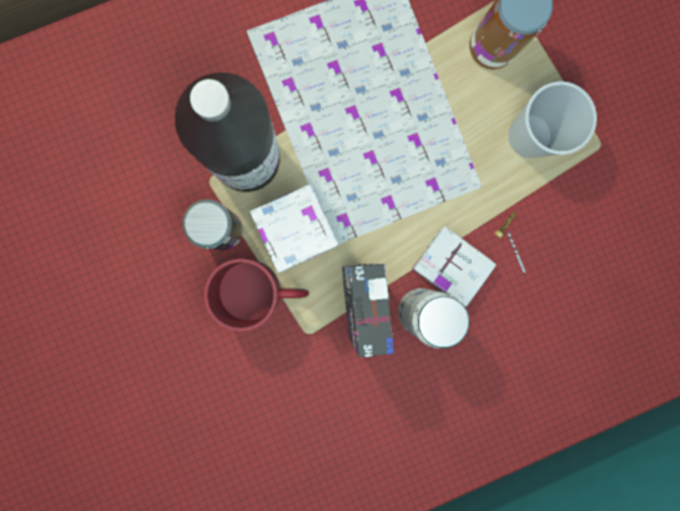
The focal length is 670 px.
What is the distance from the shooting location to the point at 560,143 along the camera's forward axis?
0.836 metres

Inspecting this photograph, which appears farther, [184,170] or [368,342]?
[184,170]

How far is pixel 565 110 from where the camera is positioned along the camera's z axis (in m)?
0.819

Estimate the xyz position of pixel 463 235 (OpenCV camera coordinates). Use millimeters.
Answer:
(162, -26, 871)

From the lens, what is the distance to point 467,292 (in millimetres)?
842

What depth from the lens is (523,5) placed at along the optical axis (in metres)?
0.730

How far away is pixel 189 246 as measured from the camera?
2.810 feet

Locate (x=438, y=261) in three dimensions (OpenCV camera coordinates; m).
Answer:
(0.125, 0.008, 0.841)

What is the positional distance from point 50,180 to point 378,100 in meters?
0.430

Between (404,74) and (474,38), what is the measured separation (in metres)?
0.098

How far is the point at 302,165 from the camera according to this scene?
0.863 m

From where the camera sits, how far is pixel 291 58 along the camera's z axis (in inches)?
34.00

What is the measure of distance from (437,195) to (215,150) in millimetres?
357

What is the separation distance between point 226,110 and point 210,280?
24.5cm

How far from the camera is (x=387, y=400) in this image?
2.840ft

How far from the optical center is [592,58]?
88.3 centimetres

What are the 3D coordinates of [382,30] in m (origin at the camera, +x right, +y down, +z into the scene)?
(0.055, -0.292, 0.869)

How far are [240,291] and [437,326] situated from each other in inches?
10.71

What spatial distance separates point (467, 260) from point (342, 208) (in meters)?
0.173
